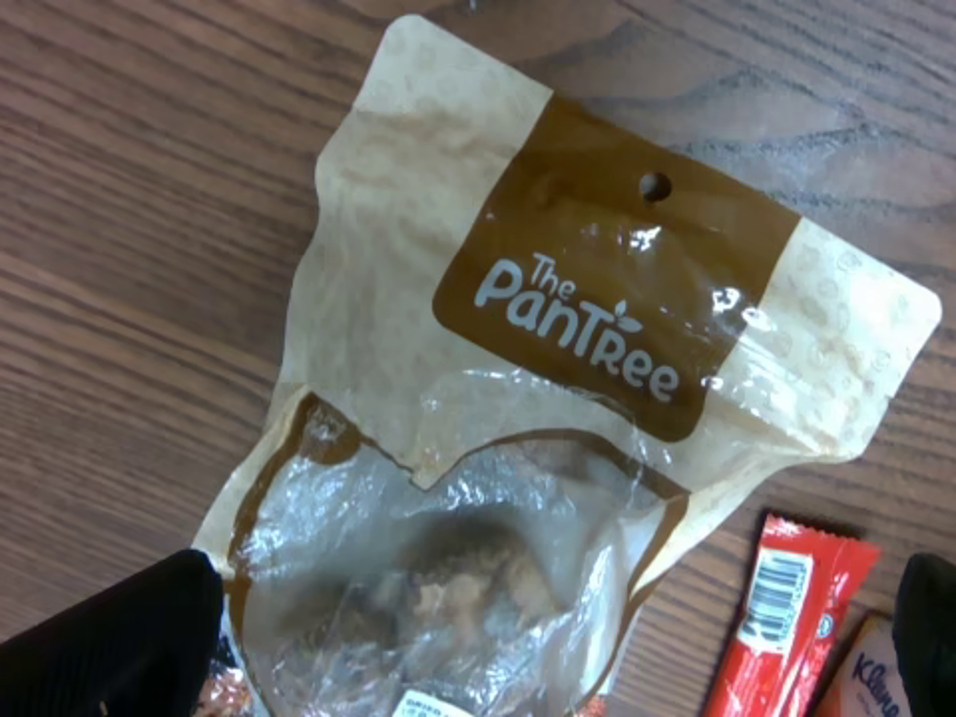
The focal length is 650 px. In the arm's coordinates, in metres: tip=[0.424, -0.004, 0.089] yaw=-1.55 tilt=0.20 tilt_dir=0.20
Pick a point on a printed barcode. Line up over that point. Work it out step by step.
Printed barcode: at (779, 586)
Where the gripper would land: (555, 427)
Gap right in the picture ~ 0.066 m
Gap up in the picture ~ -0.055 m
Picture right, in the arm's axes = (cos(yaw), sin(yaw)) = (cos(-1.55), sin(-1.55)) = (0.021, -1.000)
Picture up, in the arm's axes = (-sin(yaw), cos(yaw)) = (1.000, 0.021)
Move = gap right * picture right + gap up * picture up = 0.066 * (0.021, -1.000) + (-0.055) * (1.000, 0.021) = (-0.054, -0.067) m
Goal = tip + move = (0.424, -0.004) + (-0.054, -0.067) = (0.370, -0.071) m
Distance to move = sqrt((-0.054)**2 + (-0.067)**2) = 0.086 m
Lined up before moving (within 0.02 m)? 0.086 >= 0.02, so no
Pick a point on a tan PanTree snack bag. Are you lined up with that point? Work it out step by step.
Tan PanTree snack bag: at (594, 339)
Where the gripper would land: (555, 427)
Gap right in the picture ~ 0.009 m
Gap up in the picture ~ 0.022 m
Picture right, in the arm's axes = (cos(yaw), sin(yaw)) = (cos(-1.55), sin(-1.55)) = (0.021, -1.000)
Picture up, in the arm's axes = (-sin(yaw), cos(yaw)) = (1.000, 0.021)
Move = gap right * picture right + gap up * picture up = 0.009 * (0.021, -1.000) + 0.022 * (1.000, 0.021) = (0.022, -0.009) m
Goal = tip + move = (0.424, -0.004) + (0.022, -0.009) = (0.446, -0.013) m
Distance to move = sqrt(0.022**2 + (-0.009)**2) = 0.024 m
Lined up (within 0.02 m)? 0.024 >= 0.02, so no
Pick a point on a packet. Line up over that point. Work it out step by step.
Packet: at (815, 564)
Where the gripper would land: (555, 427)
Gap right in the picture ~ 0.076 m
Gap up in the picture ~ -0.049 m
Picture right, in the arm's axes = (cos(yaw), sin(yaw)) = (cos(-1.55), sin(-1.55)) = (0.021, -1.000)
Picture up, in the arm's axes = (-sin(yaw), cos(yaw)) = (1.000, 0.021)
Move = gap right * picture right + gap up * picture up = 0.076 * (0.021, -1.000) + (-0.049) * (1.000, 0.021) = (-0.047, -0.077) m
Goal = tip + move = (0.424, -0.004) + (-0.047, -0.077) = (0.377, -0.081) m
Distance to move = sqrt((-0.047)**2 + (-0.077)**2) = 0.090 m
Lined up before moving (within 0.02 m)? 0.090 >= 0.02, so no
